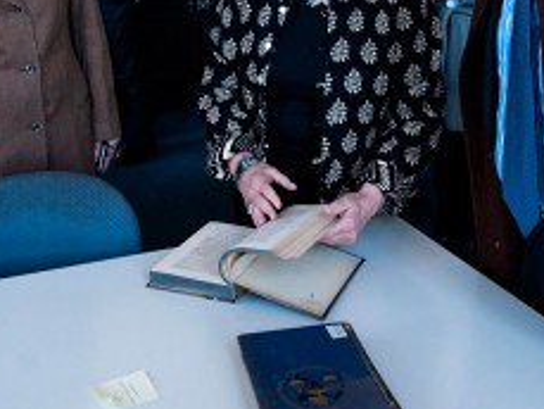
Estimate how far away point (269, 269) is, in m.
1.52
